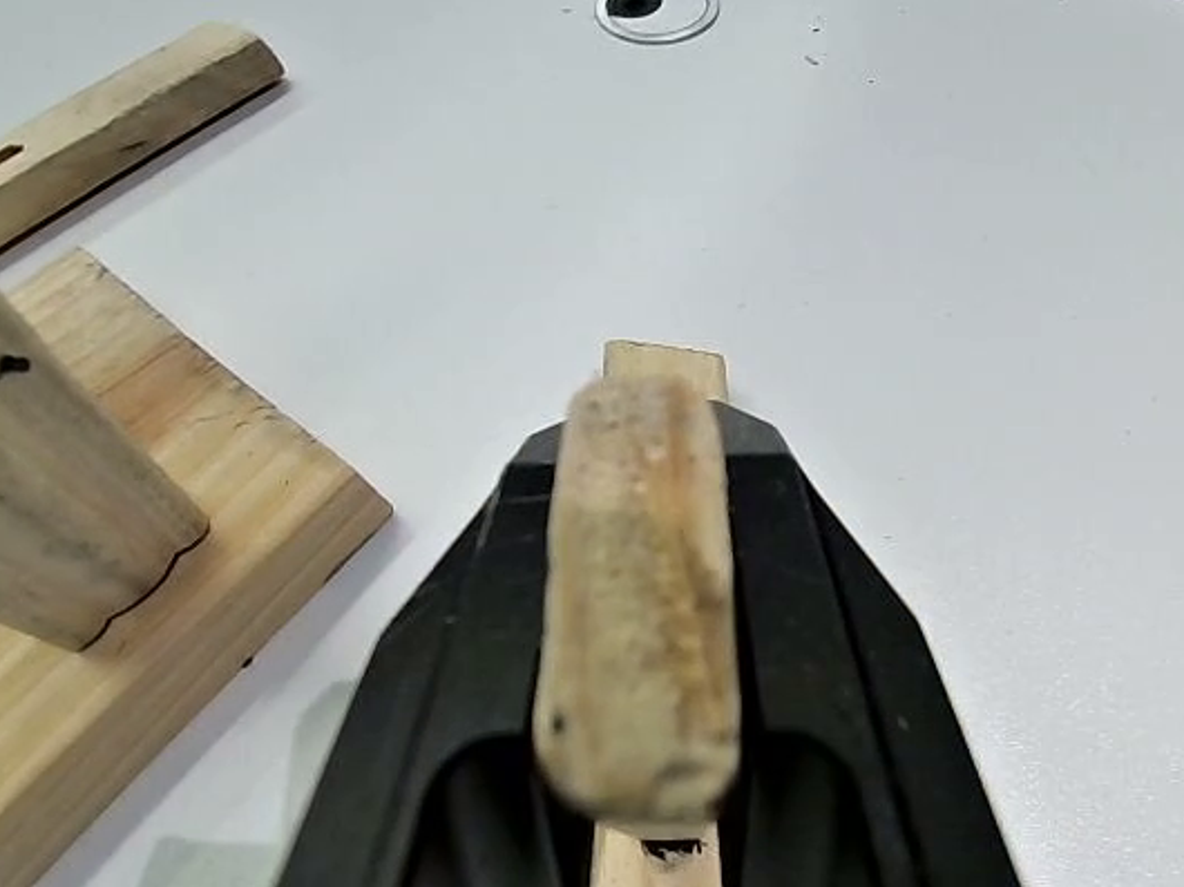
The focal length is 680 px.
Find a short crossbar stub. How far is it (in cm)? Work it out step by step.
Pixel: (635, 582)
Opposite edges: (543, 616), (736, 616)
Span in the image = 736 - 543 = 193 px
True span ≈ 1.7 cm
Distance = focal length · true span / span in the image = 680 · 1.7 / 193 = 6.0 cm
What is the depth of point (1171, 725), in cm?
15.0
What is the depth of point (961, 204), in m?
0.227
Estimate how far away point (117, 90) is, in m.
0.253
